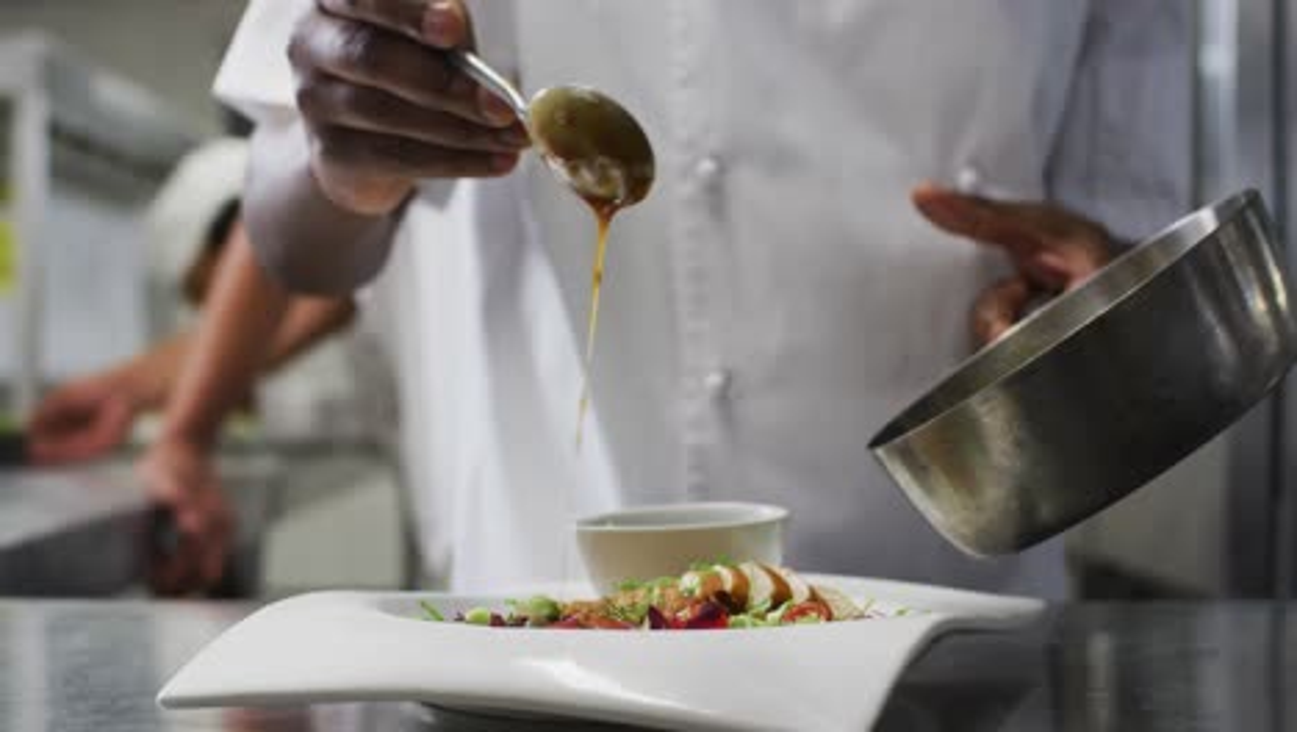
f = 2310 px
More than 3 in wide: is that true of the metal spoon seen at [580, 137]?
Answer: no
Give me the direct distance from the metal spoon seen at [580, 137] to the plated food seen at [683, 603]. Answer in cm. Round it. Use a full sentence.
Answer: The distance separating the metal spoon seen at [580, 137] and the plated food seen at [683, 603] is roughly 20 cm.
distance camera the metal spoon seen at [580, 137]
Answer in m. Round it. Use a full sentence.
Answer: The distance from the camera to the metal spoon seen at [580, 137] is 0.91 m.
